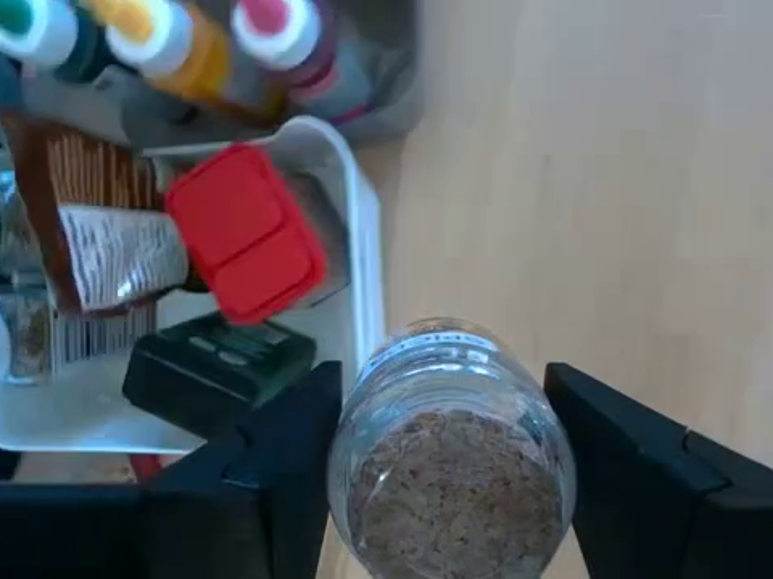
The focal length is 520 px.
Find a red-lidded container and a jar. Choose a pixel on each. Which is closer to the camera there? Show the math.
Red-lidded container: at (253, 214), depth ≈ 20.4 cm
Jar: at (450, 468), depth ≈ 7.5 cm
Depths: 7.5 < 20.4
Closer to the camera: jar
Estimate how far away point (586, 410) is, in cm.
8.2
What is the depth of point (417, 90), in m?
0.270
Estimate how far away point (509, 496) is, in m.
0.075
